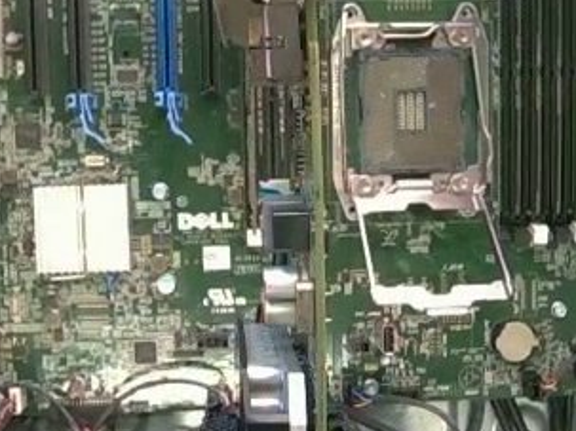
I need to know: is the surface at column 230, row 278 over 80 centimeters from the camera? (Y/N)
N
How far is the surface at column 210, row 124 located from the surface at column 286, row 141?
3.7 centimeters
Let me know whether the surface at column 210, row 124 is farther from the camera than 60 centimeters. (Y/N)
N
